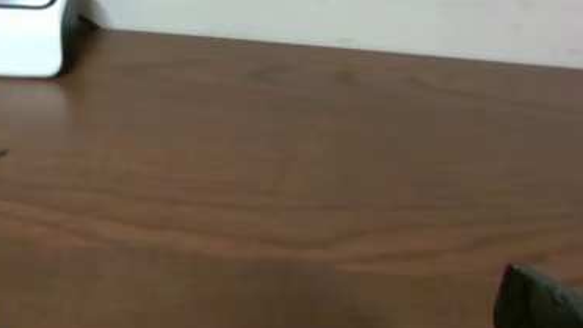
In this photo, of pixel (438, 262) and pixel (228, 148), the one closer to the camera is pixel (438, 262).
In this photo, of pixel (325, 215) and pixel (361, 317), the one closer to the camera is pixel (361, 317).
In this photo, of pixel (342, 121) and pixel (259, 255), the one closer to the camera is pixel (259, 255).
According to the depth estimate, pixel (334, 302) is 12.0 inches from the camera.
